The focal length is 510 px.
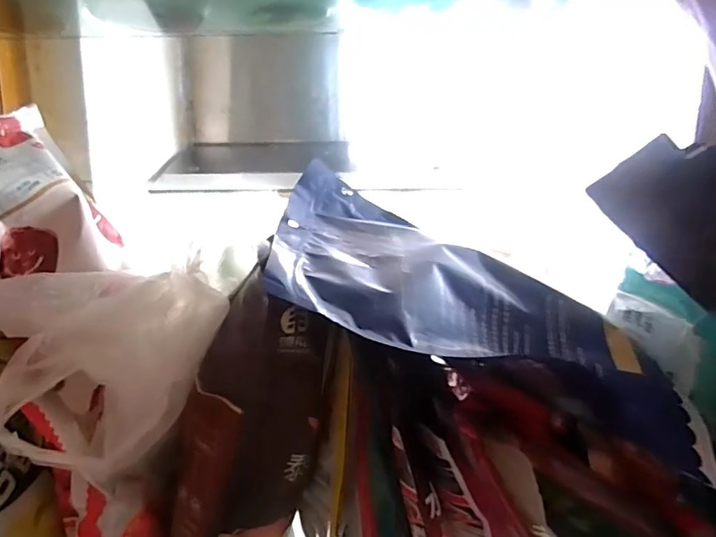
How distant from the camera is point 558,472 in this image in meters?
0.37

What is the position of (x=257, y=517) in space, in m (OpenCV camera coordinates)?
(-0.067, 0.165, 0.332)

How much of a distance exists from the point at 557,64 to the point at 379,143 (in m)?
0.30

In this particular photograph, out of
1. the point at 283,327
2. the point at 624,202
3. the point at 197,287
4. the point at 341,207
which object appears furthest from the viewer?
the point at 341,207

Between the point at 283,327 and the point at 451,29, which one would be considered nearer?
the point at 283,327

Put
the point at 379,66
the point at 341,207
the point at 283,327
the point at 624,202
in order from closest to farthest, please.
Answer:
1. the point at 624,202
2. the point at 283,327
3. the point at 341,207
4. the point at 379,66

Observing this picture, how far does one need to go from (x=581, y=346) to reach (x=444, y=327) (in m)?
0.12

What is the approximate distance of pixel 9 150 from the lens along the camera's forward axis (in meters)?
0.39

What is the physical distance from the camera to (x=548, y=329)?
36.9cm

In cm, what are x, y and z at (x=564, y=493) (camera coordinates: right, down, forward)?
(14.7, 16.2, 37.7)

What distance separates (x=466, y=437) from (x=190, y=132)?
29.98 inches

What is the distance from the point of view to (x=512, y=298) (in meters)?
0.37

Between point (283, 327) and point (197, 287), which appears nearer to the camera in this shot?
point (283, 327)

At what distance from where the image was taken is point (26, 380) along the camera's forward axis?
309mm

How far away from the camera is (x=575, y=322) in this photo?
1.244 ft

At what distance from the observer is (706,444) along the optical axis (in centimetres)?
32.1

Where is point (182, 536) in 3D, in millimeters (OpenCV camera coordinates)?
(-121, 185, 341)

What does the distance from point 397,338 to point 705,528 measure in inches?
10.27

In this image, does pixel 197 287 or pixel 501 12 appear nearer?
pixel 197 287

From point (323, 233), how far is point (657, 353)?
0.846 feet

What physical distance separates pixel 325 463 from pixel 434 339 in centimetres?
13.5

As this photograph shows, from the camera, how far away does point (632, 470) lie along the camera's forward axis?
369mm

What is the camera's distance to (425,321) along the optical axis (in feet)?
0.98
